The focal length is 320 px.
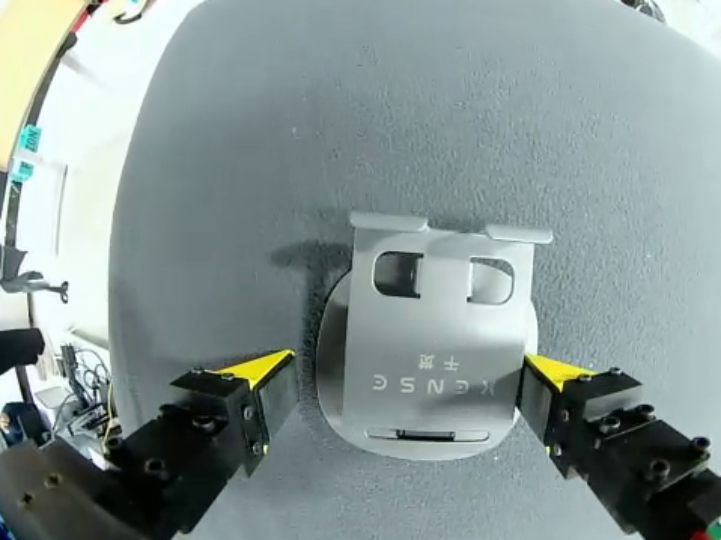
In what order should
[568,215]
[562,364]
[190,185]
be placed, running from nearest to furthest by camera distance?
[562,364] < [568,215] < [190,185]

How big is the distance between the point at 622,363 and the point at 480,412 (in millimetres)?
75

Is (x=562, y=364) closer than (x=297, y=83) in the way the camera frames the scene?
Yes

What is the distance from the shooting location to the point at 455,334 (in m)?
0.10

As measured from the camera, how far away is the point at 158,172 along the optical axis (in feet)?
0.43

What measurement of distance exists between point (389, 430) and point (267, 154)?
0.378ft

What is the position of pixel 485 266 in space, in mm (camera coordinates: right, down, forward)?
(40, -1, 97)

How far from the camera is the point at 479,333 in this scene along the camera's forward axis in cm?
9.3

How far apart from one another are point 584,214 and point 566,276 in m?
0.03

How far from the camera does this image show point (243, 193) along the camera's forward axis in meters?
0.12

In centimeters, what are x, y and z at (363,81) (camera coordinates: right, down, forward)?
(-0.1, -7.8, 11.6)

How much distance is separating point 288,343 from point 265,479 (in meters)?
0.07

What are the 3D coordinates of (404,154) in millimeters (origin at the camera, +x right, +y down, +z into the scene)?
(16, -44, 114)

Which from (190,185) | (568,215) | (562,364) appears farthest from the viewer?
(190,185)

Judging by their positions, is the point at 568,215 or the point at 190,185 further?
the point at 190,185

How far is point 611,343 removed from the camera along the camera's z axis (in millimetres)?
102

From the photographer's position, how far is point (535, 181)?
0.352 ft

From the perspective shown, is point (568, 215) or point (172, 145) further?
point (172, 145)

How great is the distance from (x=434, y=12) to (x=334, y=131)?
0.264 feet

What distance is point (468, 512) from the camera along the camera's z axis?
0.11 m

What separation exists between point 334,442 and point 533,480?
92 mm

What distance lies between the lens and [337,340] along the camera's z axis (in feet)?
0.38

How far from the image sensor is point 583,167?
0.10m
